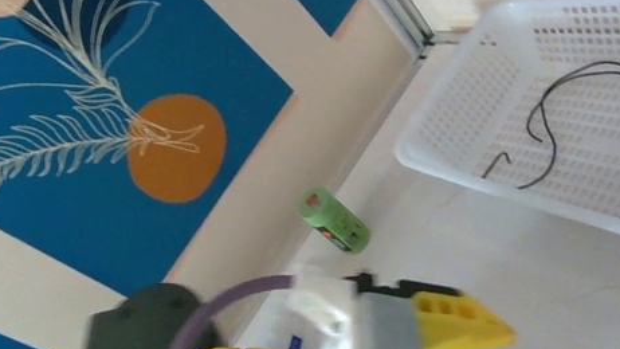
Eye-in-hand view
Suppose the picture is shown in a mirror. Does the white basket @ (607, 121) then appear on the left?
a) yes b) no
a
To drop the white basket @ (607, 121) out of the shot soonest, which way should the camera pan, right or left?
a) left b) right
a
